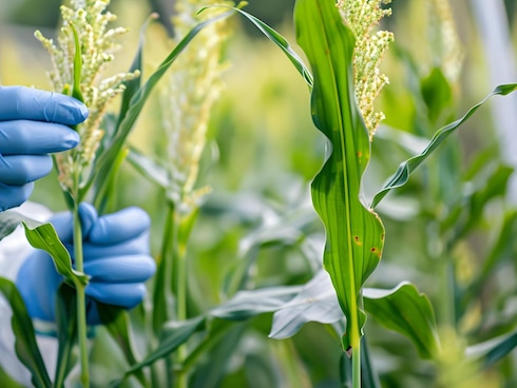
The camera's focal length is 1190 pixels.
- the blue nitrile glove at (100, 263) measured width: 0.085 metres
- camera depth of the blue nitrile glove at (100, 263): 0.965 metres
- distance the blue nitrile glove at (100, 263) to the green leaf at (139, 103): 0.178 metres
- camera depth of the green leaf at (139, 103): 0.841 metres
